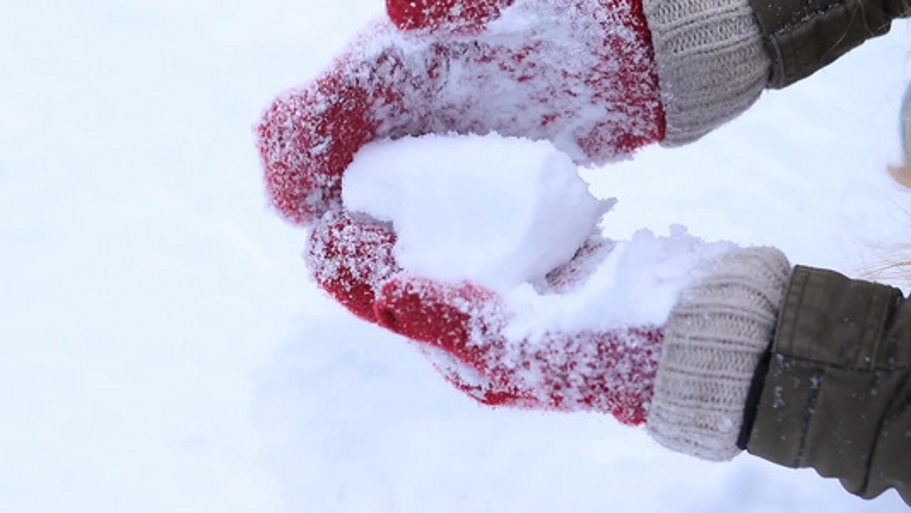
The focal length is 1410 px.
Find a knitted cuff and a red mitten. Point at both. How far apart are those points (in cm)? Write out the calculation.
Knitted cuff: pixel (717, 353), depth ≈ 58.7 cm
Red mitten: pixel (484, 329), depth ≈ 62.1 cm
Offset in the image plane ≈ 9.6 cm
Depth offset = 62.1 - 58.7 = 3.4 cm
Distance = √(offset in the image plane² + depth offset²) = √(9.6² + 3.4²) = 10.2 cm
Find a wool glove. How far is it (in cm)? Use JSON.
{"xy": [576, 365], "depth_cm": 61.7}
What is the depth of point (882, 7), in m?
0.697
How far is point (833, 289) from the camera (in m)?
0.593
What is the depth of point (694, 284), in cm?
61.0
